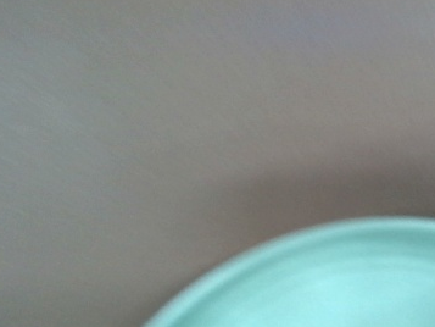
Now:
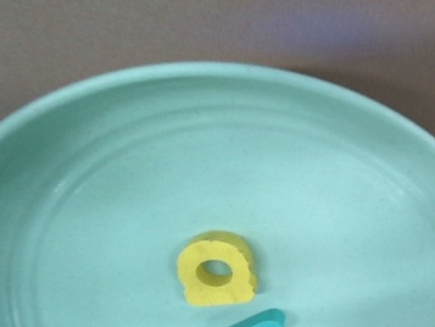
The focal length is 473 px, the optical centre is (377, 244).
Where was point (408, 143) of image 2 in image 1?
out of view
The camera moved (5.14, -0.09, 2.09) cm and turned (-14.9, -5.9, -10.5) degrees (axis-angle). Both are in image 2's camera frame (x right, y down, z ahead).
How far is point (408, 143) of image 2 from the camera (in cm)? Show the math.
Match in image 1: out of view, so can't triangulate
Estimated depth ≈ 13.4 cm
